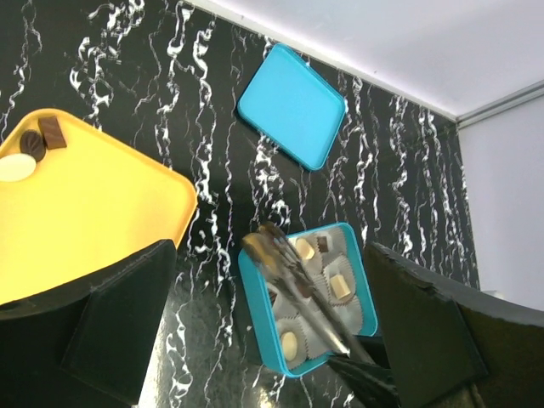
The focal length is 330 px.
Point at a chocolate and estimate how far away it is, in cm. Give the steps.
Location: (49, 127)
Edges: (46, 117), (57, 148)
Apparent span = √((57 − 46)² + (148 − 117)²) = 33 px
Actual span ≈ 3.6 cm
Distance = focal length × actual span / apparent span = 330 × 3.6 / 33 = 36.0 cm
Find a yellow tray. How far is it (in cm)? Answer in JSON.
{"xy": [97, 201], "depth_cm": 40.2}
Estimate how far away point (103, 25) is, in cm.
45.3
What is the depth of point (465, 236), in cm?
80.9
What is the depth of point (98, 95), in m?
0.431
